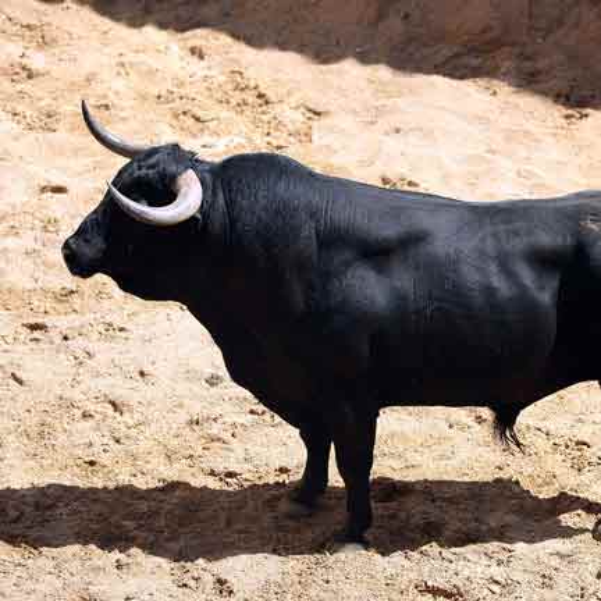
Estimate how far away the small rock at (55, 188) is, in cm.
2020.3
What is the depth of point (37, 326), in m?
17.19
